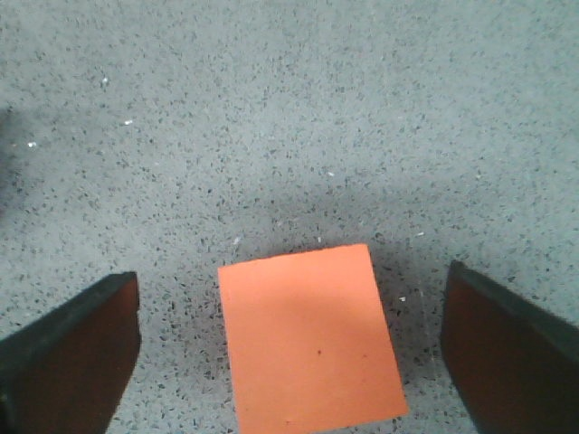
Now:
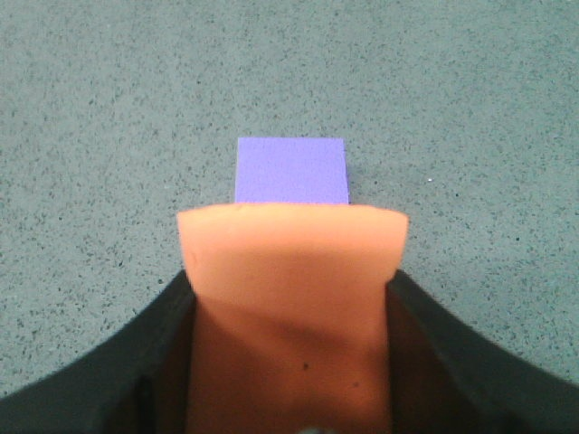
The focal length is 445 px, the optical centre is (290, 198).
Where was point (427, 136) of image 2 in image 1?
[133, 67]
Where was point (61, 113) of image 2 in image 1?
out of view
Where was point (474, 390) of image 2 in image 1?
on the gripper
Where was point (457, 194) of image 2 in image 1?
[152, 140]
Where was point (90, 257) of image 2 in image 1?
out of view
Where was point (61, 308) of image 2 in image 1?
out of view
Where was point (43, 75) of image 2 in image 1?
out of view
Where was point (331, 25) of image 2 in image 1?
out of view
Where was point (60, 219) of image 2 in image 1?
out of view
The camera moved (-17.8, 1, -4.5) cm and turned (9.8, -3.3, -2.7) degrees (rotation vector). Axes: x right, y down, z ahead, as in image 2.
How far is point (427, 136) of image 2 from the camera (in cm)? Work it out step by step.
Match in image 1: (133, 67)
Lens distortion: small
With the camera's turn undone = (133, 67) rotated by (-9.8, 3.3, 2.7) degrees = (170, 142)
Disparity in x = 170 - 427 = -257 px
Pixels from centre = 170 - 290 = -120 px
Depth = (focal length * move right - pixels from centre * move ahead) / disparity = (445 * (-17.8) - (-120) * (-4.5)) / (-257) = (-7921 - 540) / (-257) = -8461 / (-257) = 32.9 cm
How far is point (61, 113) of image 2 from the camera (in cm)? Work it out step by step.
Match in image 1: out of view, so can't triangulate
Estimated depth: about 33.6 cm
